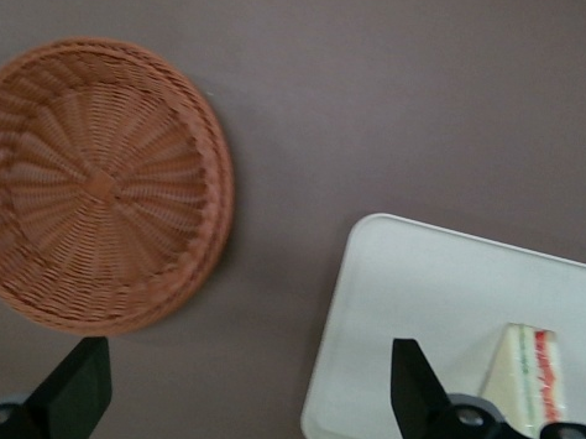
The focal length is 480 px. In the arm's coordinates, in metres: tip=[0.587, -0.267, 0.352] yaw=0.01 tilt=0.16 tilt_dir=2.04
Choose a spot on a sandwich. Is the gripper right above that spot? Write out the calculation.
Sandwich: pixel (535, 376)
Where the gripper would land: (300, 232)
Offset right in the image ≈ 0.229 m
Offset up in the image ≈ -0.137 m
Image right, in the arm's axes = (cos(yaw), sin(yaw)) = (cos(0.01), sin(0.01)) = (1.000, 0.010)
Image up, in the arm's axes = (-sin(yaw), cos(yaw)) = (-0.010, 1.000)
Move = offset right · image right + offset up · image up = 0.229 · (1.000, 0.010) + (-0.137) · (-0.010, 1.000) = (0.230, -0.135) m
Target = tip + move = (0.587, -0.267) + (0.230, -0.135) = (0.817, -0.402) m
Length of the move = √(0.230² + (-0.135)²) = 0.267 m
Lined up (within 0.02 m)? 0.267 ≥ 0.02, so no
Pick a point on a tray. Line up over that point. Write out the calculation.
Tray: pixel (434, 296)
Where the gripper would land: (300, 232)
Offset right in the image ≈ 0.140 m
Offset up in the image ≈ -0.068 m
Image right, in the arm's axes = (cos(yaw), sin(yaw)) = (cos(0.01), sin(0.01)) = (1.000, 0.010)
Image up, in the arm's axes = (-sin(yaw), cos(yaw)) = (-0.010, 1.000)
Move = offset right · image right + offset up · image up = 0.140 · (1.000, 0.010) + (-0.068) · (-0.010, 1.000) = (0.141, -0.067) m
Target = tip + move = (0.587, -0.267) + (0.141, -0.067) = (0.728, -0.334) m
Length of the move = √(0.141² + (-0.067)²) = 0.156 m
Lined up to begin with (within 0.02 m)? 0.156 ≥ 0.02, so no
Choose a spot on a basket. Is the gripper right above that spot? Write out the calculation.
Basket: pixel (88, 186)
Where the gripper would land: (300, 232)
Offset right in the image ≈ -0.225 m
Offset up in the image ≈ 0.051 m
Image right, in the arm's axes = (cos(yaw), sin(yaw)) = (cos(0.01), sin(0.01)) = (1.000, 0.010)
Image up, in the arm's axes = (-sin(yaw), cos(yaw)) = (-0.010, 1.000)
Move = offset right · image right + offset up · image up = -0.225 · (1.000, 0.010) + 0.051 · (-0.010, 1.000) = (-0.226, 0.049) m
Target = tip + move = (0.587, -0.267) + (-0.226, 0.049) = (0.361, -0.218) m
Length of the move = √((-0.226)² + 0.049²) = 0.231 m
Lined up (within 0.02 m)? 0.231 ≥ 0.02, so no
